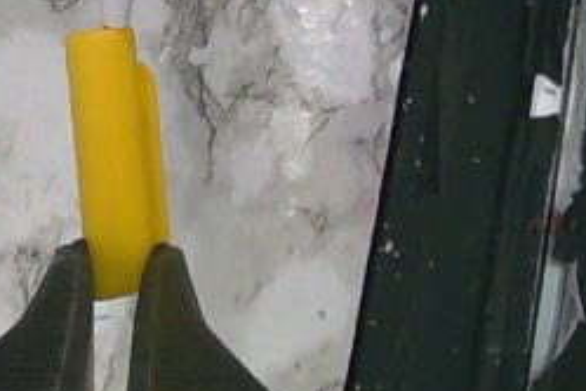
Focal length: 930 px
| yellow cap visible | True. |
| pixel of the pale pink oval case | Pale pink oval case not found. |
